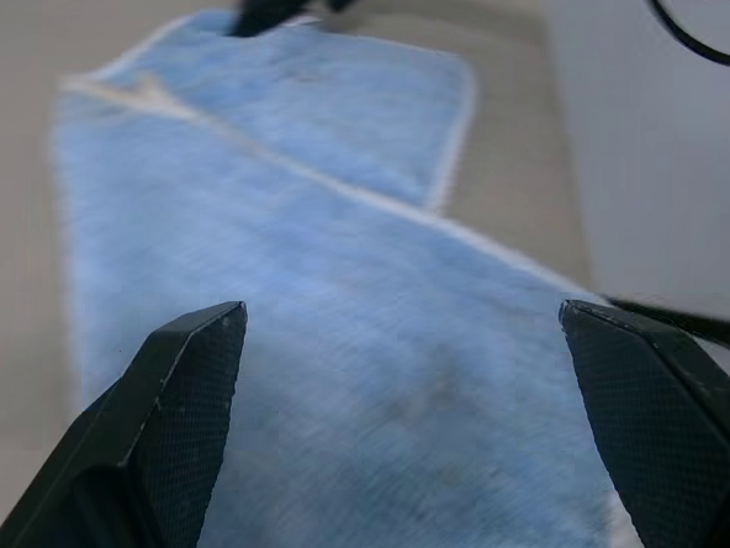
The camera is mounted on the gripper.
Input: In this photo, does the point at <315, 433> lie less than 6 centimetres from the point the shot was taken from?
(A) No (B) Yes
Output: (A) No
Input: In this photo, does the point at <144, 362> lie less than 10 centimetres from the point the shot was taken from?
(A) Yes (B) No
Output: (A) Yes
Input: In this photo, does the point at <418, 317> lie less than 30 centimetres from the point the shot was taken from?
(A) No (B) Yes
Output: (B) Yes
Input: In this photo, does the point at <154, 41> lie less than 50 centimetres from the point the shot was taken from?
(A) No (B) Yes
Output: (B) Yes
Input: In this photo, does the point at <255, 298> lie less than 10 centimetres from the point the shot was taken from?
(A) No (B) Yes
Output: (A) No
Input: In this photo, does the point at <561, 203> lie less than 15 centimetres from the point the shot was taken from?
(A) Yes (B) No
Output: (B) No
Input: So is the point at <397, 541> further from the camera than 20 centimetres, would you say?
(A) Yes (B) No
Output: (B) No
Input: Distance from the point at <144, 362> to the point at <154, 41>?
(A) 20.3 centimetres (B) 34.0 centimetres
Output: (B) 34.0 centimetres
